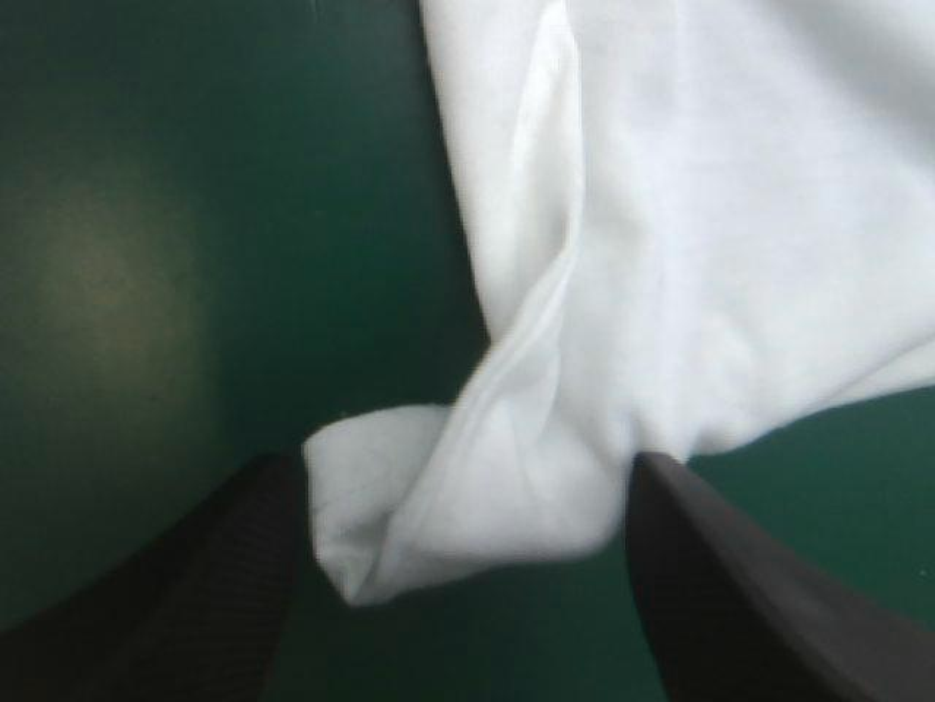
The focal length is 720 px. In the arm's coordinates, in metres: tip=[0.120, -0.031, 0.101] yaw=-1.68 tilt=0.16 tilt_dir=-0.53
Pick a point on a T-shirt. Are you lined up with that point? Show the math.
T-shirt: pixel (481, 499)
Where the gripper would land: (471, 504)
Gap right in the picture ≈ 0.001 m
Gap up in the picture ≈ 0.003 m
Picture right, in the arm's axes = (cos(yaw), sin(yaw)) = (cos(-1.68), sin(-1.68)) = (-0.109, -0.994)
Picture up, in the arm's axes = (-sin(yaw), cos(yaw)) = (0.994, -0.109)
Move = gap right × picture right + gap up × picture up = 0.001 × (-0.109, -0.994) + 0.003 × (0.994, -0.109) = (0.003, -0.001) m
Target = tip + move = (0.120, -0.031) + (0.003, -0.001) = (0.123, -0.032) m
Distance to move = √(0.003² + (-0.001)²) = 0.003 m
Lined up (within 0.02 m)? 0.003 < 0.02, so yes
